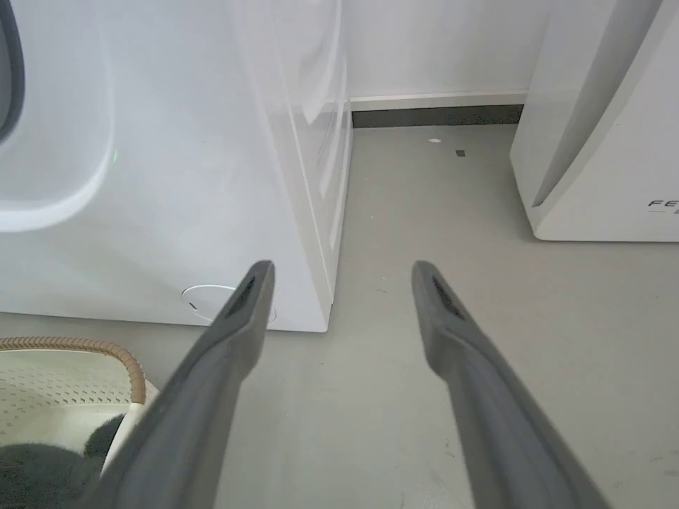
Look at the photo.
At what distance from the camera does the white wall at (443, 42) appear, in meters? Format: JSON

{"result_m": 0.643}

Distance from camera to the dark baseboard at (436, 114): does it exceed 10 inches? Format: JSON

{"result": true}

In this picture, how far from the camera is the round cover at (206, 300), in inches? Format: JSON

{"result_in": 16.5}

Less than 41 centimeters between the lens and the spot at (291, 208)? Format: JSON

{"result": true}

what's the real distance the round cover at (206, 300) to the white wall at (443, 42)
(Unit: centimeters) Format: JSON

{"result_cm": 61.9}

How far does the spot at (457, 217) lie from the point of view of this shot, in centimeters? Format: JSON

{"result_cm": 60.7}

